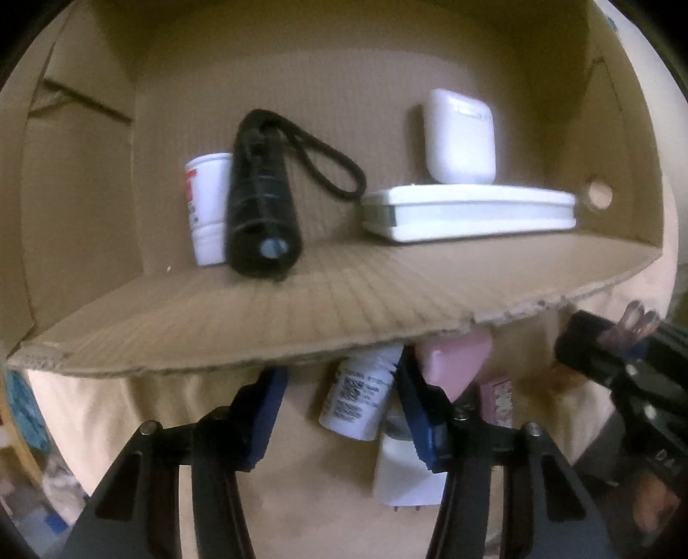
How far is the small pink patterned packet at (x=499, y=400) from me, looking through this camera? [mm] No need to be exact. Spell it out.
One hundred fifteen millimetres.
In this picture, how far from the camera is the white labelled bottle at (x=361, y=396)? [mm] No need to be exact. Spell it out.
Ninety-eight millimetres.
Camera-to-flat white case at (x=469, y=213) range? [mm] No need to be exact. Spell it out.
Seventy-nine millimetres.
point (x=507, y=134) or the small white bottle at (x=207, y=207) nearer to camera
The small white bottle at (x=207, y=207).
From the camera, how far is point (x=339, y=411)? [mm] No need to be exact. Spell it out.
One hundred millimetres.
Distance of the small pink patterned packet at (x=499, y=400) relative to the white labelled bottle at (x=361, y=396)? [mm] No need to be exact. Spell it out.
Eighty-one millimetres.
